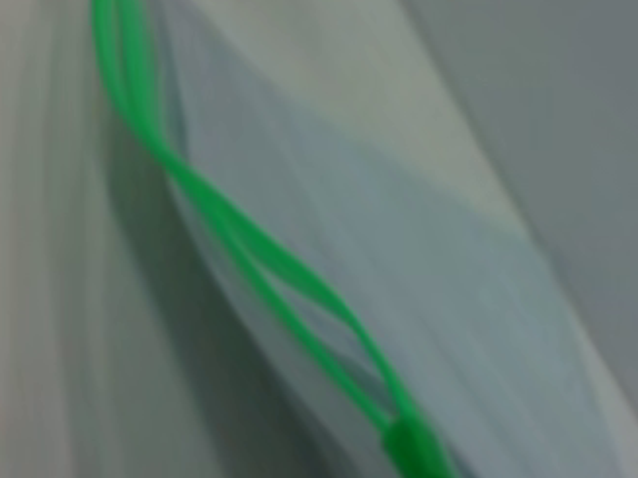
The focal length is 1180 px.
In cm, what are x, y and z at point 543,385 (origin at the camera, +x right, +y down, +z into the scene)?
(7.8, 5.1, 41.0)

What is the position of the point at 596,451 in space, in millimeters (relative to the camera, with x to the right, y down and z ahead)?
(95, 73, 408)

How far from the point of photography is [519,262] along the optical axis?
0.466 meters

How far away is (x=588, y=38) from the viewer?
1.593ft

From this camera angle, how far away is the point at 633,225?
46.6cm

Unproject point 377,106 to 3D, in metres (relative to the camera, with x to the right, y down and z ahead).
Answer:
(0.023, -0.051, 0.453)

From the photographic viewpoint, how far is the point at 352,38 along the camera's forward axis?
47.8cm

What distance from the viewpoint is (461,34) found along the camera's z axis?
0.532 metres

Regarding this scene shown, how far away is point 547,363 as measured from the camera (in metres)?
0.425

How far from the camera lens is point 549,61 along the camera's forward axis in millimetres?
498

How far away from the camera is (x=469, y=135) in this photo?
513 mm

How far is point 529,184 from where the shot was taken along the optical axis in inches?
19.73
